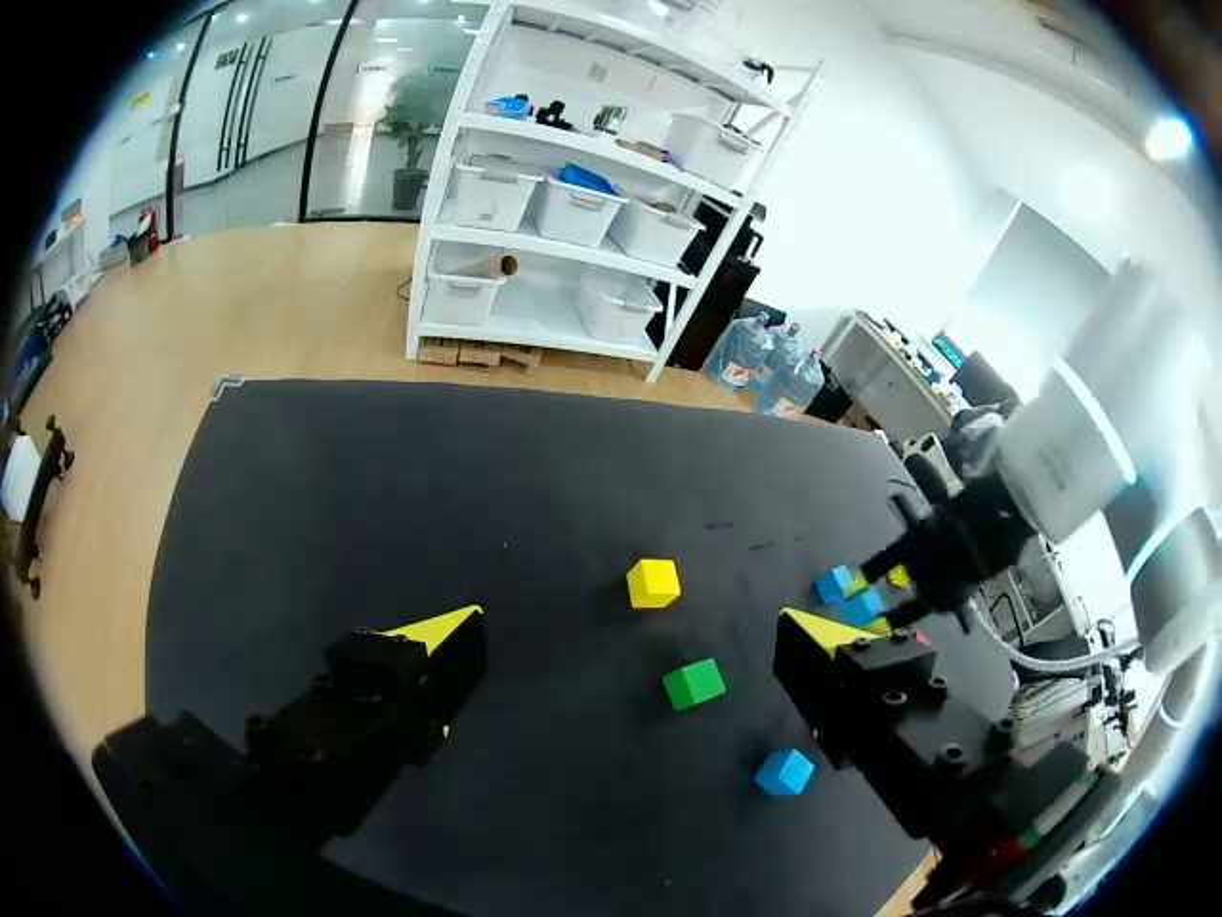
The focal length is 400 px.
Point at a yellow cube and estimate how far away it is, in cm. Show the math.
Position in the image: (655, 577)
Endpoints: (629, 584), (678, 584)
Span in pixels = 678 − 629 = 49 px
True span ≈ 3.9 cm
Depth = focal length × true span ÷ span in pixels = 400 × 3.9 ÷ 49 = 31.8 cm
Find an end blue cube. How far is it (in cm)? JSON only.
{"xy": [833, 583], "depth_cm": 38.4}
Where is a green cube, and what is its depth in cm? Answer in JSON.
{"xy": [697, 682], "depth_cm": 25.4}
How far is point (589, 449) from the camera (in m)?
0.409
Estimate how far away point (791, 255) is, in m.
2.084
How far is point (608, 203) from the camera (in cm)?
118.3
